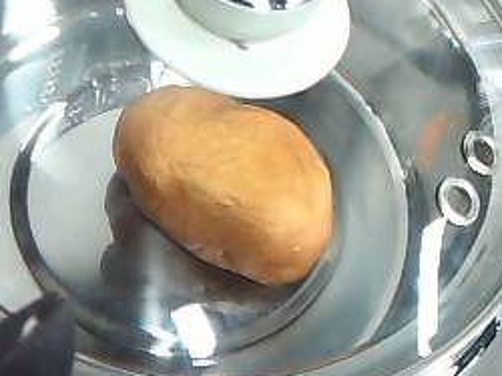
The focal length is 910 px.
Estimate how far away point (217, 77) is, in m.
0.27
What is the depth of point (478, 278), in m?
0.30
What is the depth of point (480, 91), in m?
0.36
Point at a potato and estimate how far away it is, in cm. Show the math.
Position in the image: (227, 177)
Edges: (114, 136), (332, 223)
Size in the image = √((332 − 114)² + (223 − 136)²) = 235 px
Actual size ≈ 8.9 cm
Depth = focal length × actual size / size in the image = 910 × 8.9 / 235 = 34.5 cm
